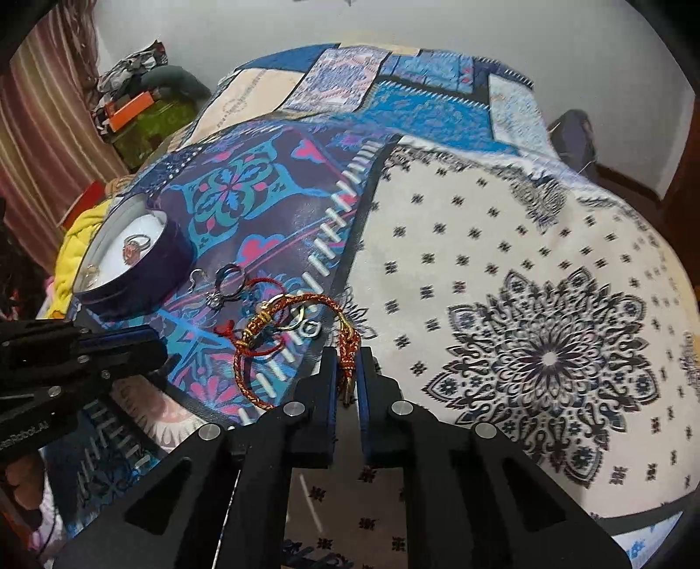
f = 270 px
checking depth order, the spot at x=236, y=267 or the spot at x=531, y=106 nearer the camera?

spot at x=236, y=267

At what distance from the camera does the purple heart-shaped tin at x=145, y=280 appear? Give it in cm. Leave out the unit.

13.5

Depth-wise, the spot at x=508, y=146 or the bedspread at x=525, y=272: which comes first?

bedspread at x=525, y=272

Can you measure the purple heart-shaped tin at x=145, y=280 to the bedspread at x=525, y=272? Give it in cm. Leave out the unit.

22.0

